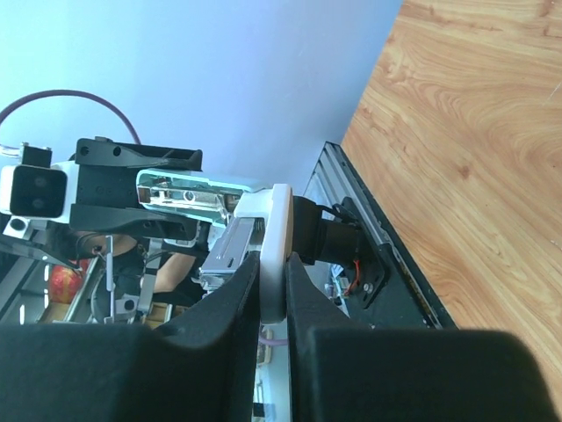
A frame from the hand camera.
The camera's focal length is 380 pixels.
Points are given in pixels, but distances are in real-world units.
need distance the point at (x=503, y=126) to the point at (x=510, y=63)
Roughly is fine. Tell me briefly. Looks like 0.06 meters.
Compare the depth of the point at (x=503, y=126) and the point at (x=402, y=134); which is closer to the camera? Tell me briefly. The point at (x=503, y=126) is the nearer one.
Would the point at (x=347, y=255) be farther from the viewpoint than the point at (x=272, y=127)? No.
How much distance separates the camera from the point at (x=510, y=63)? Roughly is fine. Tell me briefly. It's roughly 0.36 meters from the lens.
Between the point at (x=143, y=100) and the point at (x=402, y=134), what's the distance? Roughly is fine. Tell me briefly. 0.49 meters or so.
What's the 3D distance the point at (x=335, y=112) to the point at (x=347, y=255)? Roughly is fine. Tell me briefly. They're about 0.35 meters apart.
Where along the depth axis is the point at (x=143, y=100), counting from the camera? Roughly is fine. Tell me briefly. Around 0.73 meters.
What is the distance between the camera and the point at (x=335, y=112)? Roughly is fine. Tell me briefly. The camera is 0.77 meters from the point at (x=335, y=112).
